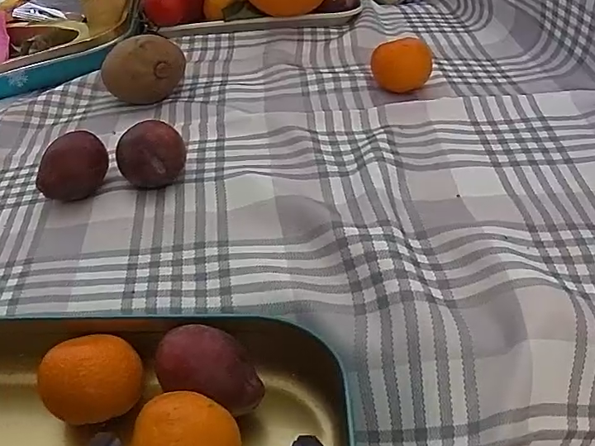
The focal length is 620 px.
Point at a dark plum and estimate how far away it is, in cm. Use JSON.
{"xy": [210, 366], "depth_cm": 22.7}
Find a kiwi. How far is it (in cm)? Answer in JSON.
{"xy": [143, 68], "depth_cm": 38.3}
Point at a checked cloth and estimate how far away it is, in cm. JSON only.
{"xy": [483, 219], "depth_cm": 26.9}
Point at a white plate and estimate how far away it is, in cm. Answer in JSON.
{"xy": [277, 21], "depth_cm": 45.9}
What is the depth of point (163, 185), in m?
0.329
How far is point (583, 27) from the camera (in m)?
0.311
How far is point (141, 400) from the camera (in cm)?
24.8
